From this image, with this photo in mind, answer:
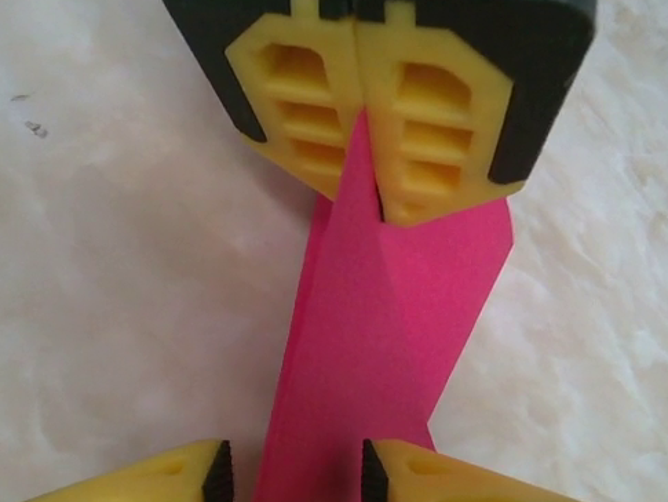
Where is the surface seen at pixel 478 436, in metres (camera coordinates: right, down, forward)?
(0.041, 0.053, 0.156)

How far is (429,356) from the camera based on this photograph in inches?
5.97

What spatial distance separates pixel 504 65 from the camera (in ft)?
0.22

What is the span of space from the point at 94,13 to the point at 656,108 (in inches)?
10.11

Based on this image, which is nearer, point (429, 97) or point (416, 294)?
point (429, 97)

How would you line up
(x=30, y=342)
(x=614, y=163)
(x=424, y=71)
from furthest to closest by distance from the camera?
(x=614, y=163), (x=30, y=342), (x=424, y=71)

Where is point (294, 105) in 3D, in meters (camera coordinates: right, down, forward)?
(-0.007, -0.026, 0.096)

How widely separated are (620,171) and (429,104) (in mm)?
191

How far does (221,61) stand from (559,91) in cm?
4.9

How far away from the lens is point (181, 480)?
0.07m

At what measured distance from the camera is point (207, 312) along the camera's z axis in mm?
135

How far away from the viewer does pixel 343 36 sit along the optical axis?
72mm

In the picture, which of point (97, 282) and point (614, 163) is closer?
point (97, 282)

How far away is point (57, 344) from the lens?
0.381 feet

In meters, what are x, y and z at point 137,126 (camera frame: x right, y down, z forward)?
(-0.054, -0.034, 0.146)

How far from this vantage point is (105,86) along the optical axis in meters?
0.15

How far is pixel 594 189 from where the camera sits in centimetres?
22.7

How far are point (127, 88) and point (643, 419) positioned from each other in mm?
196

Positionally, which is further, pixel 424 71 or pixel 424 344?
pixel 424 344

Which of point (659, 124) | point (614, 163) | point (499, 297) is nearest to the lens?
point (499, 297)

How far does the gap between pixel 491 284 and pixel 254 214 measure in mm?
81

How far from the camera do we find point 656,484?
7.05 inches

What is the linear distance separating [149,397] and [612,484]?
14.3 cm
